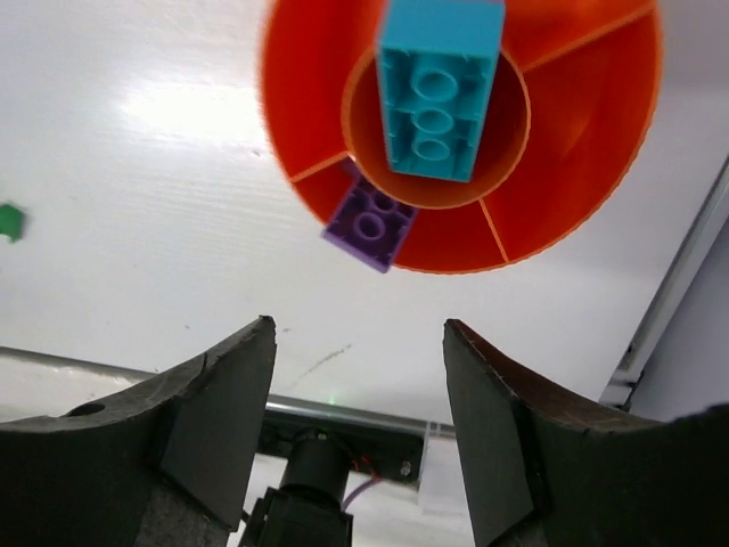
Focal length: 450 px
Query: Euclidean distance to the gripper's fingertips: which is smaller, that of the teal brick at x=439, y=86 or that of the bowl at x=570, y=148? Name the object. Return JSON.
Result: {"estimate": "teal brick"}
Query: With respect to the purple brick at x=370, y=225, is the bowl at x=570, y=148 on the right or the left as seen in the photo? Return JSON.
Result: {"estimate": "right"}
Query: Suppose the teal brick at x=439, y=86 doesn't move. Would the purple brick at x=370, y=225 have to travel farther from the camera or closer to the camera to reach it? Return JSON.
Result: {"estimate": "closer"}
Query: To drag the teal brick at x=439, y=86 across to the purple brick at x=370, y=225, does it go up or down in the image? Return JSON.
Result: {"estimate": "down"}
